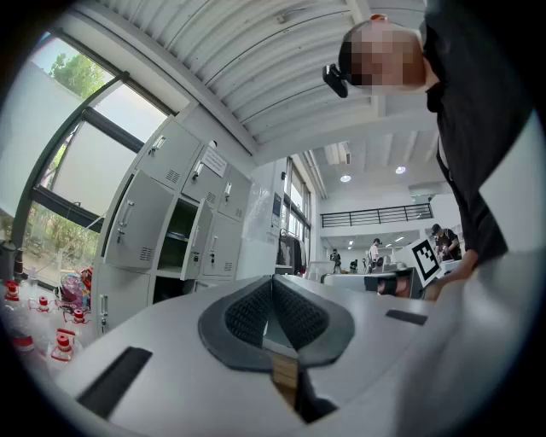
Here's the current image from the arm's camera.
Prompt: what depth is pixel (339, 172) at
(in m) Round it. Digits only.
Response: 5.56

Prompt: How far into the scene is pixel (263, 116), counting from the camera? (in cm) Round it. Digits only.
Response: 156

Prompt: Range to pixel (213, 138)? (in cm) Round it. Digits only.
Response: 142

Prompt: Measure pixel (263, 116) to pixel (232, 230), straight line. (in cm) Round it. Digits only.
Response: 163

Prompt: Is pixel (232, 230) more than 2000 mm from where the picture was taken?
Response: no

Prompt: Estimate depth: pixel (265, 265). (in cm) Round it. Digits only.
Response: 129

